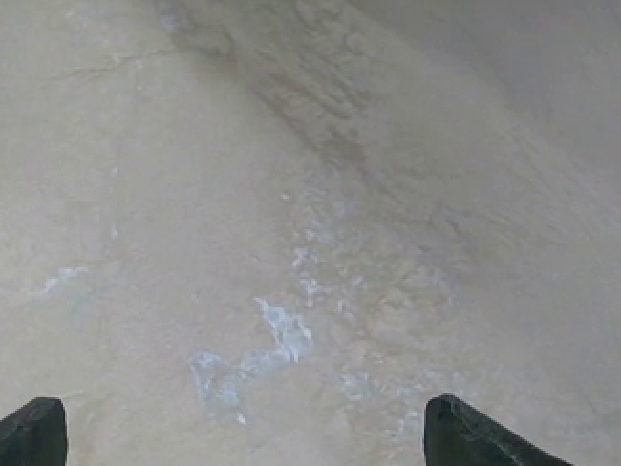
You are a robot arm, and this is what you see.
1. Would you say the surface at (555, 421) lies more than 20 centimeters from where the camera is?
yep
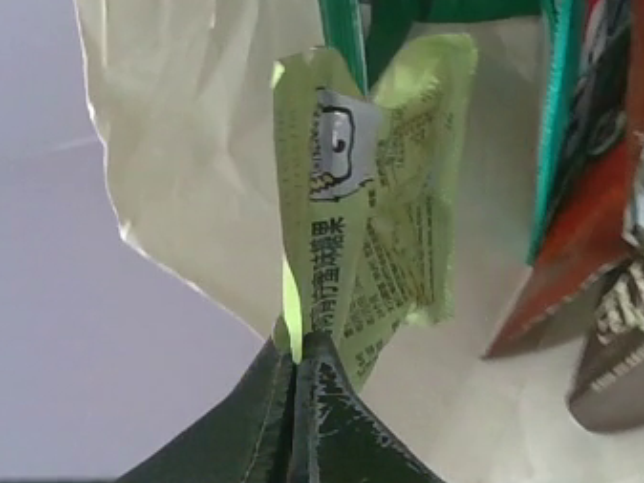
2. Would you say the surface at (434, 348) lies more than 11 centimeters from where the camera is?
yep
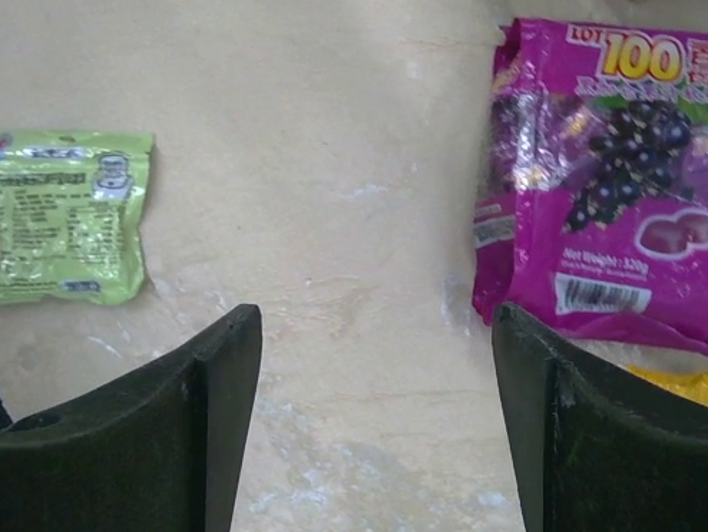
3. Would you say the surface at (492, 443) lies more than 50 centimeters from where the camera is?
nope
